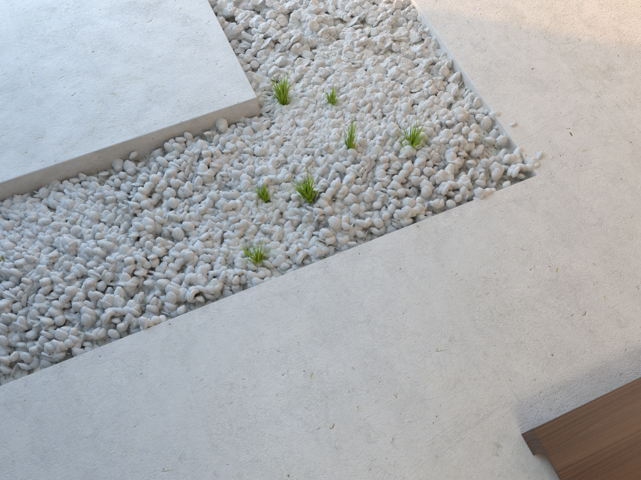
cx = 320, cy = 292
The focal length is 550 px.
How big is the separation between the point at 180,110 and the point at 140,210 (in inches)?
16.4

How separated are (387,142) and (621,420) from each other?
1.23m

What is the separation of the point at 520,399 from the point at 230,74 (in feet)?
5.21

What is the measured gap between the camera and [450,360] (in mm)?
1761

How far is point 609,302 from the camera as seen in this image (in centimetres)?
184

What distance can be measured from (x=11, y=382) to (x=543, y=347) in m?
1.69

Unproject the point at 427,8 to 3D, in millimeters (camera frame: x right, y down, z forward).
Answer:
(459, -1222, 2376)

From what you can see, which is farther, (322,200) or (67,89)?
(67,89)

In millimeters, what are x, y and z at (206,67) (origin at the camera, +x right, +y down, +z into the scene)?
(-444, -879, 2161)

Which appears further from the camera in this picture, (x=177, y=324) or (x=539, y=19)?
(x=539, y=19)

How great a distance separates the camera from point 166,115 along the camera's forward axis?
2066mm

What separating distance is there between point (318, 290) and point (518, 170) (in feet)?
2.87

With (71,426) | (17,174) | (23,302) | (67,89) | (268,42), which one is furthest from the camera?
(268,42)

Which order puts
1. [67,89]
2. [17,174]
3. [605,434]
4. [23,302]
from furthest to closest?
[67,89], [17,174], [23,302], [605,434]

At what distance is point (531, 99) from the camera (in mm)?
2183

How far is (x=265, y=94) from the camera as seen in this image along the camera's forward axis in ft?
7.30

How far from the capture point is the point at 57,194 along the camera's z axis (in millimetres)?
2010

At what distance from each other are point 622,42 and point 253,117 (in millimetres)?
1566

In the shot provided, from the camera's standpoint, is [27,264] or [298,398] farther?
[27,264]

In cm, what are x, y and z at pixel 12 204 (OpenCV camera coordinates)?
(-112, -32, 201)

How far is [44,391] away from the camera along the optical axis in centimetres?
172

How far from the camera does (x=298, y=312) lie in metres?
1.82

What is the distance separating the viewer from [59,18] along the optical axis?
226cm
